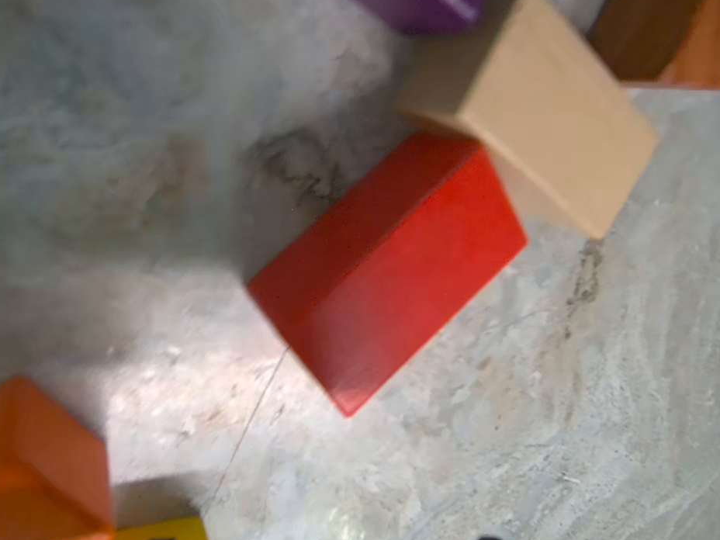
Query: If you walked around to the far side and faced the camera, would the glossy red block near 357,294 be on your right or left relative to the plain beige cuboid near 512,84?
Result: Right
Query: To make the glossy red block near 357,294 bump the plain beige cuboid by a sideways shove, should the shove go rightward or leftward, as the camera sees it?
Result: Rightward
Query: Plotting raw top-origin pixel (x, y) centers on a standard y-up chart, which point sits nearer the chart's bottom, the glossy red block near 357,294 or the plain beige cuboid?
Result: The plain beige cuboid
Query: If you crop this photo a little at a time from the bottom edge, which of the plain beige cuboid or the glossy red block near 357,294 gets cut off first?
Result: The glossy red block
